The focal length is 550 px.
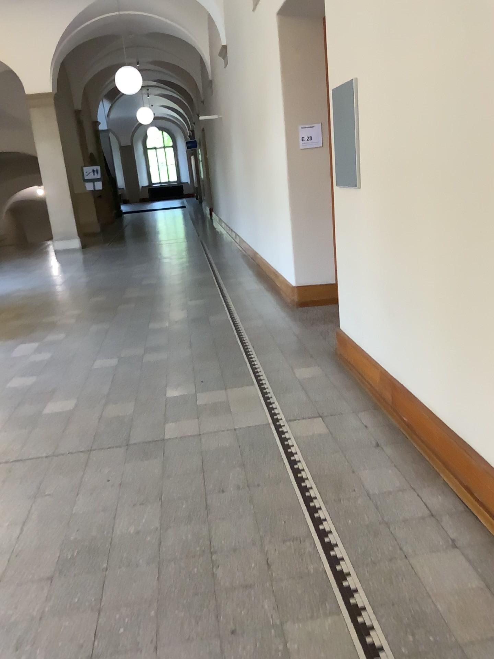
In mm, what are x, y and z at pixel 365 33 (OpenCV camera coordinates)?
(619, -1494, 2838)

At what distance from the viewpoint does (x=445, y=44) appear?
204 centimetres

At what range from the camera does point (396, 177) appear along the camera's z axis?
104 inches

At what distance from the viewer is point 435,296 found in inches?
94.3

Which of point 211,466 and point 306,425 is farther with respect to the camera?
point 306,425

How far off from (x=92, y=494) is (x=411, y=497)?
1.45 meters

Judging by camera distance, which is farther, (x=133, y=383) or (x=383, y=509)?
(x=133, y=383)

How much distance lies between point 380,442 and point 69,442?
1716 millimetres

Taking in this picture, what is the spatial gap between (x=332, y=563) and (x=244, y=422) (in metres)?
1.28

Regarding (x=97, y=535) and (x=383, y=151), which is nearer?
(x=97, y=535)

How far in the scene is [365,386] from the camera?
3.40 meters

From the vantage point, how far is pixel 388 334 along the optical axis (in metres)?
3.03

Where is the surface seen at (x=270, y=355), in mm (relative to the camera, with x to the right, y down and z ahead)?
(187, 254, 4219)

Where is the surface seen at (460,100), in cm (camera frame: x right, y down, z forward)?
(77, -80, 198)

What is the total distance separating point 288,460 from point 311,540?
0.62m

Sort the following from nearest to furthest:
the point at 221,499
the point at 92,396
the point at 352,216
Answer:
the point at 221,499
the point at 352,216
the point at 92,396

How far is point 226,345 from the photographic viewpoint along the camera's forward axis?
179 inches

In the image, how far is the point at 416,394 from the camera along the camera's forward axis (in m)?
2.74

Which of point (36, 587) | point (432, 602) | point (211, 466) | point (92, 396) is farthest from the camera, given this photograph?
point (92, 396)

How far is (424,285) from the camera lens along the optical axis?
2.48 m

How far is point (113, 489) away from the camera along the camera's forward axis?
2.60 m

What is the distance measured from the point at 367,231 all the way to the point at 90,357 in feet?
8.44

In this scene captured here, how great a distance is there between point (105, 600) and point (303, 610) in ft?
2.28
